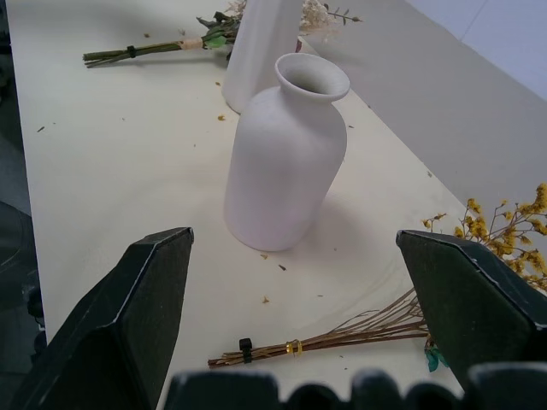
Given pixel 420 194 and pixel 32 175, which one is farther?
pixel 420 194

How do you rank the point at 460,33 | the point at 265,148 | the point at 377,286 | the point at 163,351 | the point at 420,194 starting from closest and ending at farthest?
the point at 163,351, the point at 265,148, the point at 377,286, the point at 420,194, the point at 460,33

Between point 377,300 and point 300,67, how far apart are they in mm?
189

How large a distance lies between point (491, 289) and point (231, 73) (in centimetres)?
34.2

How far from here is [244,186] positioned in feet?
0.769

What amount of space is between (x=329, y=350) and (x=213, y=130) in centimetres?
24.2

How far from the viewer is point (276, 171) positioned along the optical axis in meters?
0.210

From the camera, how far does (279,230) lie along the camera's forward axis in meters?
0.252

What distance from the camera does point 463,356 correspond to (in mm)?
73

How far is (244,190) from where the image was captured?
0.237 m

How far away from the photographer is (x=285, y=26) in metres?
0.312

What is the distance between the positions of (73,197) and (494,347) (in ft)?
0.930

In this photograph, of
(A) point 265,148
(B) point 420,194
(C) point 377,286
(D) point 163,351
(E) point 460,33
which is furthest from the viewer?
(E) point 460,33

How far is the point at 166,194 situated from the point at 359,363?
0.662ft

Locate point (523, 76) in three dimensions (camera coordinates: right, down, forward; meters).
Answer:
(0.452, -0.230, 0.596)

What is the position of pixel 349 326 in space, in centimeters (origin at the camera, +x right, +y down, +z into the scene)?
(5.9, 9.2, 25.2)

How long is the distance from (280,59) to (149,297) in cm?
16.9

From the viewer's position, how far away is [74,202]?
0.261 m

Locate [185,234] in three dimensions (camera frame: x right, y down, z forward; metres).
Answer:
(-0.024, 0.009, 0.097)

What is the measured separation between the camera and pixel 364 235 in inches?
12.50

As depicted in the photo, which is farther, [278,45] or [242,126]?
[278,45]

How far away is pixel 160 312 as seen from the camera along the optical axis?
0.246ft

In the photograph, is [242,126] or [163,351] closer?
[163,351]
